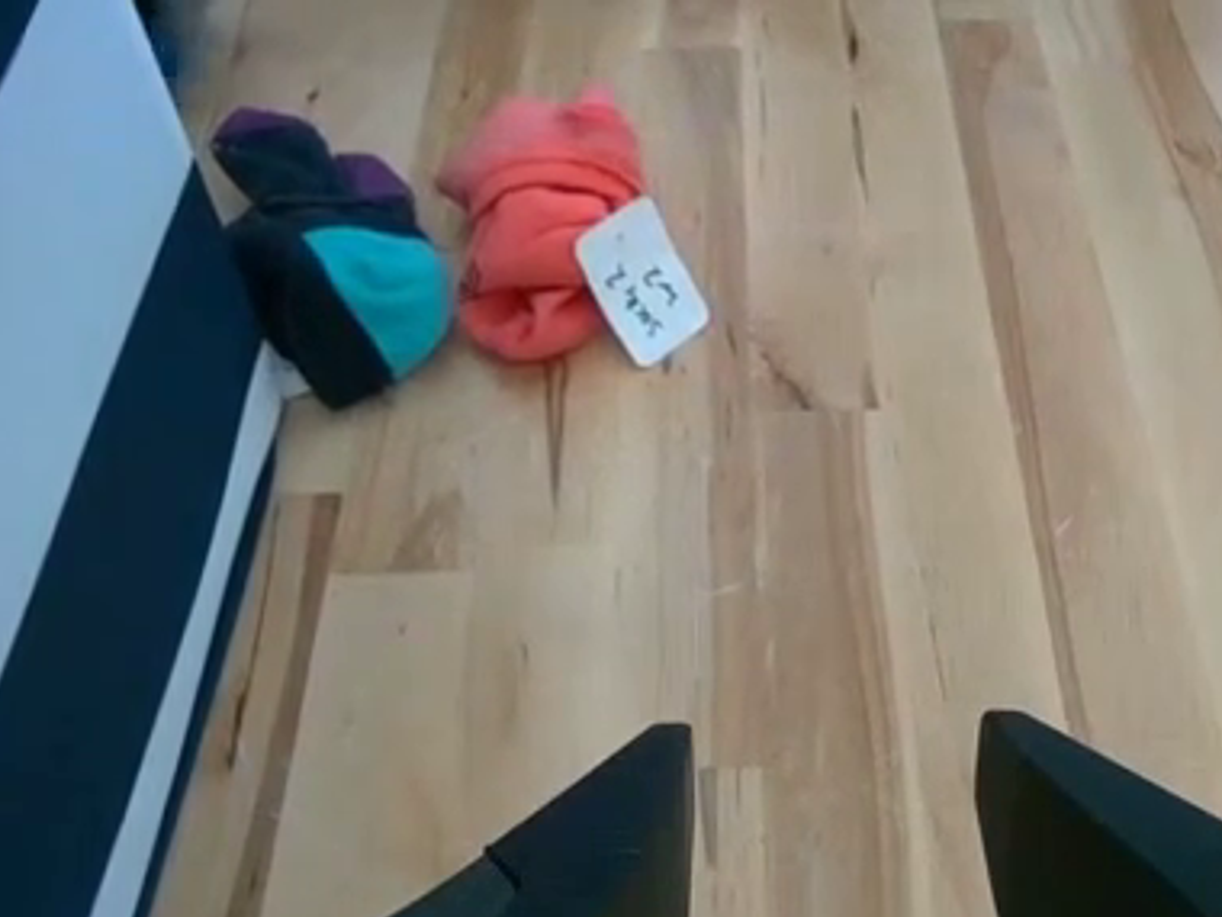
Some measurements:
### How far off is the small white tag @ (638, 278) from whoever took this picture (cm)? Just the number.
35.9

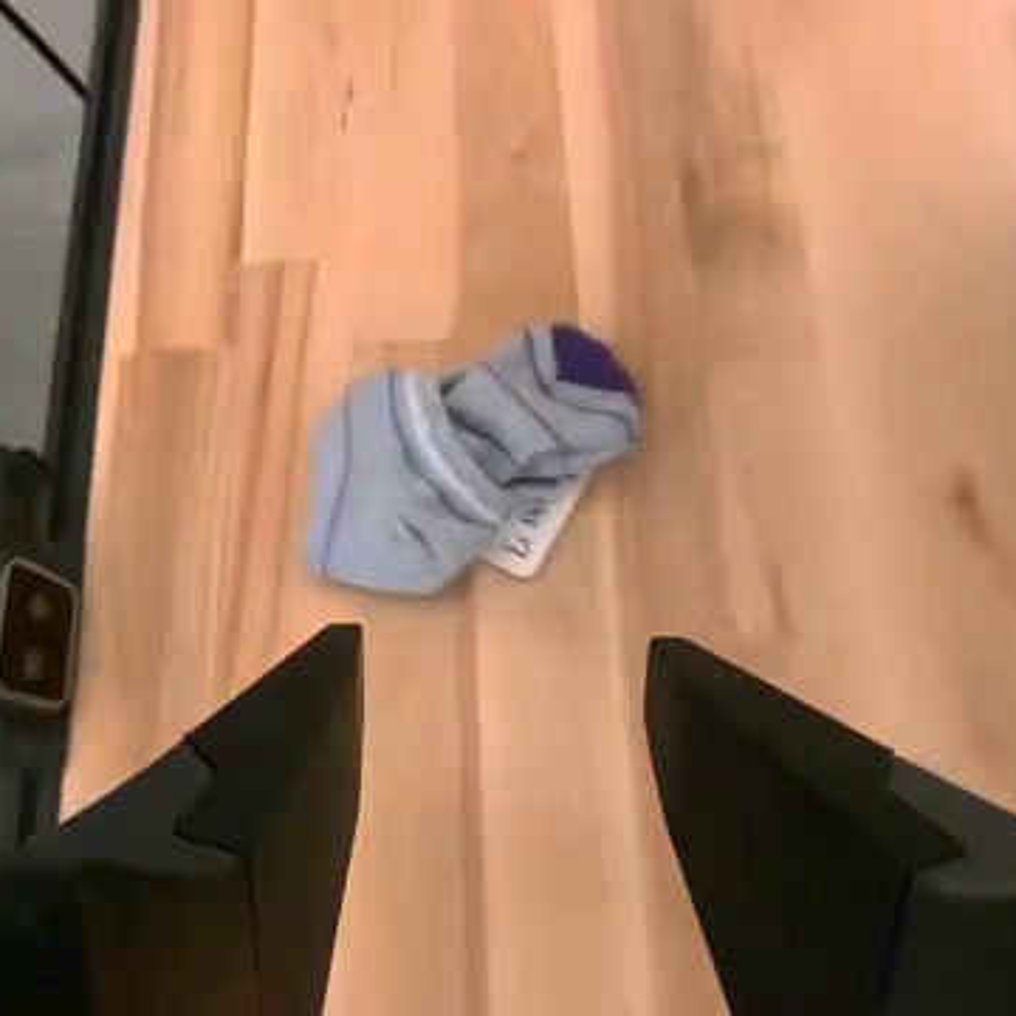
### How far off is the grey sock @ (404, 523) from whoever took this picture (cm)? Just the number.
29.5

